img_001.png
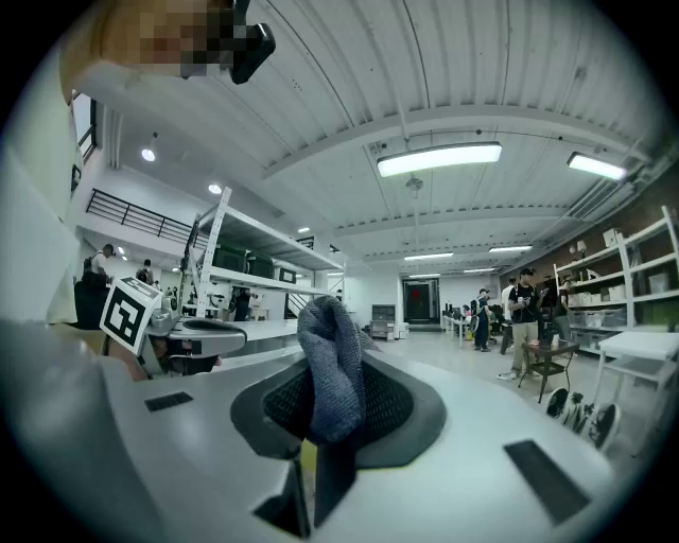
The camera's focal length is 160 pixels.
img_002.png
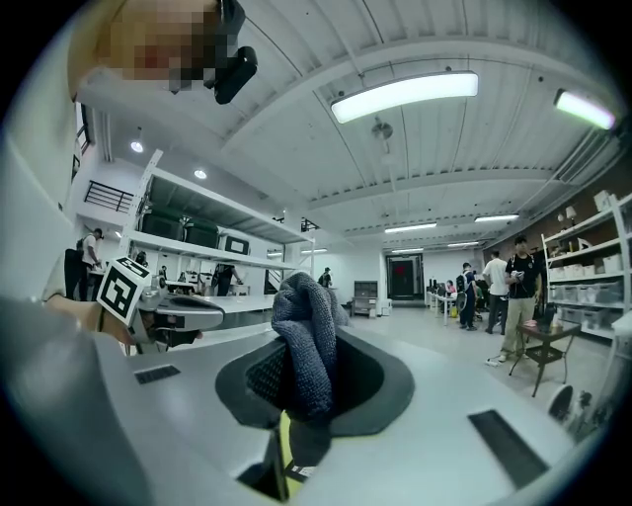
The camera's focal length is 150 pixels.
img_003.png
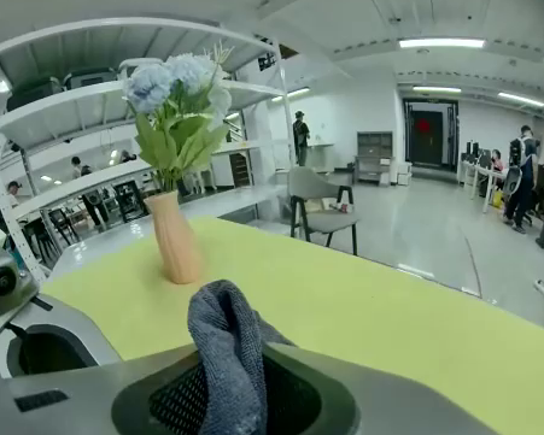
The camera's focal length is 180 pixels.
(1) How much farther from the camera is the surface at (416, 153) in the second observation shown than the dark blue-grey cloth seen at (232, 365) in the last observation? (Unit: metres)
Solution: 1.54
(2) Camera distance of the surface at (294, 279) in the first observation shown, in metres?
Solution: 1.73
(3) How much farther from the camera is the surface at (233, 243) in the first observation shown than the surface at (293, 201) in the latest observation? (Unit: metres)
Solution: 0.30
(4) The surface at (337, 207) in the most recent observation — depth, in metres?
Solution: 1.47
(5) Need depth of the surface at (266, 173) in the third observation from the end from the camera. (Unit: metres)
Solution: 1.74
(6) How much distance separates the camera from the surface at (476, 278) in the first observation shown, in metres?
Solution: 5.34
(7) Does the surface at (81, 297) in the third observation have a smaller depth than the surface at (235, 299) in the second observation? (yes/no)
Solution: Yes
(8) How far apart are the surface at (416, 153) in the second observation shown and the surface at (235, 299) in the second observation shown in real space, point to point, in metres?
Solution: 2.88
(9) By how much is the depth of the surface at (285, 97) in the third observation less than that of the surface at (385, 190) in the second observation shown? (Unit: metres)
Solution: 0.79
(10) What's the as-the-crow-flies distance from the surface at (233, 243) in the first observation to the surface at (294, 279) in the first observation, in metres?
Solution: 0.80
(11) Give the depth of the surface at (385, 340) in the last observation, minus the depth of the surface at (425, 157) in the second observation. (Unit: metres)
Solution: -1.50
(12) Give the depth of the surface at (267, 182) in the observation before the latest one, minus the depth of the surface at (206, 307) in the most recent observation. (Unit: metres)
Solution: 2.10
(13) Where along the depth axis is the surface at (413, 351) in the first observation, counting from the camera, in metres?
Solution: 3.92
